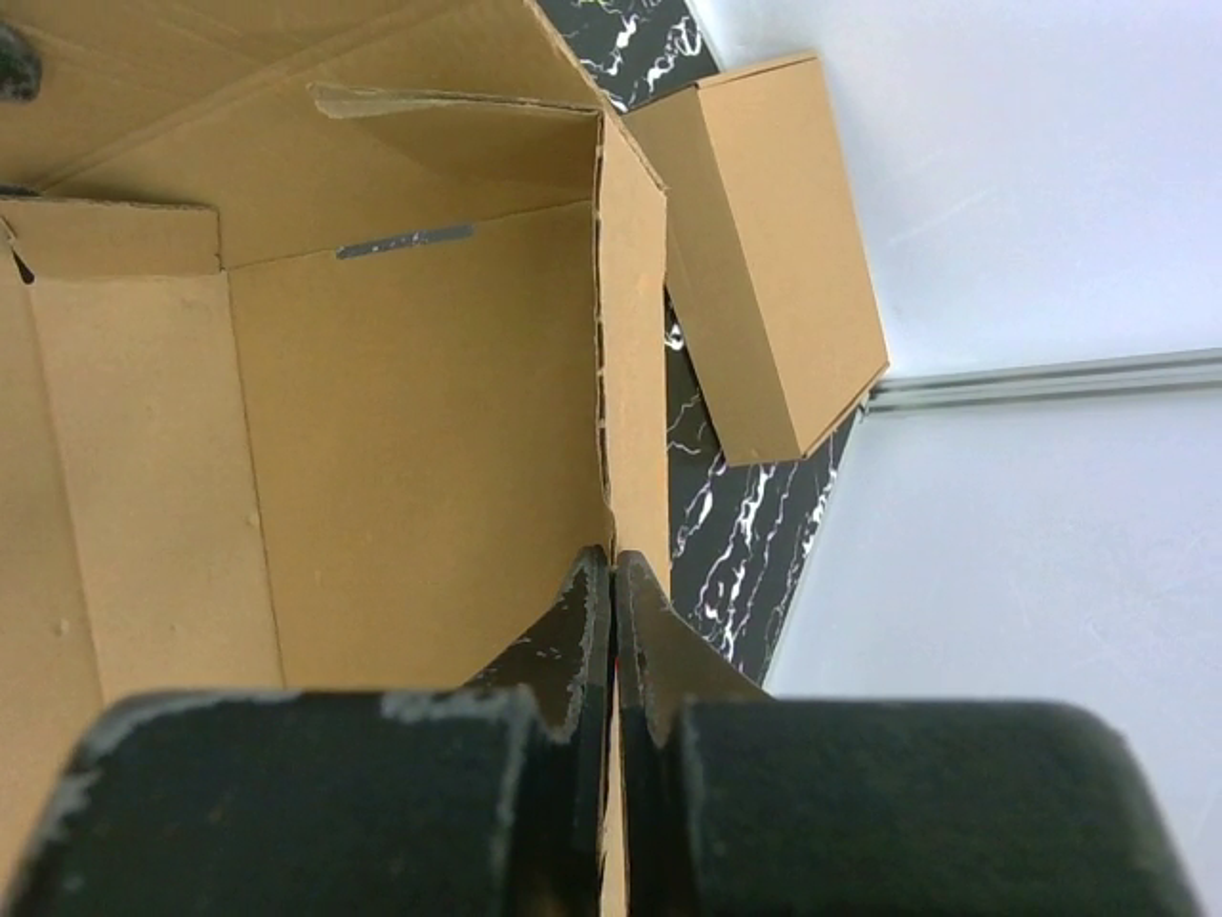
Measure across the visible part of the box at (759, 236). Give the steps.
Physical size: about 25.6 cm
Edges: (720, 76), (811, 449)
Apparent size = sqrt((811 - 720)^2 + (449 - 76)^2) = 384 px
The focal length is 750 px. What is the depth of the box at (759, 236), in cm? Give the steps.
Distance = focal length * physical size / apparent size = 750 * 25.6 / 384 = 50.0 cm
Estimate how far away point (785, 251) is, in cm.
52.0
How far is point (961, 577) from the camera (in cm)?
63.6
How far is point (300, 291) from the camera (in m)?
0.274
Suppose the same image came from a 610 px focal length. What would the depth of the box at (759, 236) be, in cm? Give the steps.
Distance = focal length * physical size / apparent size = 610 * 25.6 / 384 = 40.7 cm
